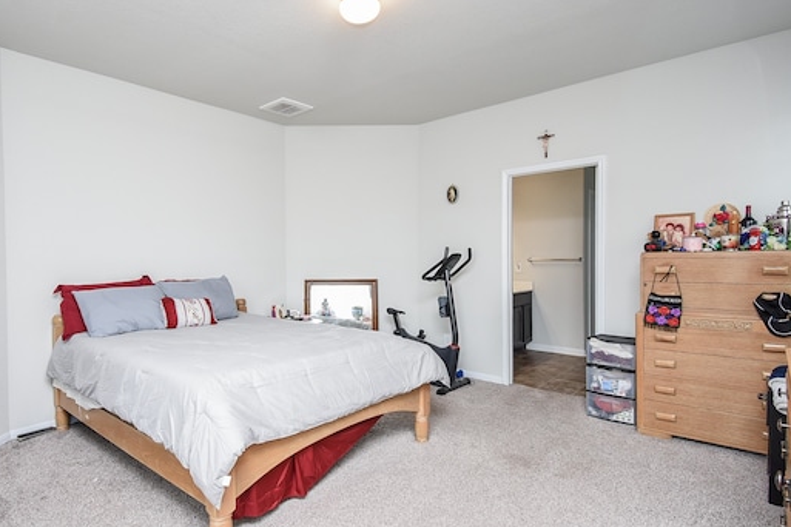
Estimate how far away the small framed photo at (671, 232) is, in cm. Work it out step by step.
Edge pixels: (653, 229), (695, 229)
Physical span ≈ 29.7 cm
Apparent span = 695 - 653 = 42 px
Focal length ≈ 450 px
Depth = focal length × physical span / apparent span = 450 × 29.7 / 42 = 318.2 cm
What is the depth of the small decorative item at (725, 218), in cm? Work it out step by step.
Edge pixels: (704, 218), (741, 218)
Physical span ≈ 24.6 cm
Apparent span = 741 - 704 = 37 px
Depth = focal length × physical span / apparent span = 450 × 24.6 / 37 = 299.2 cm
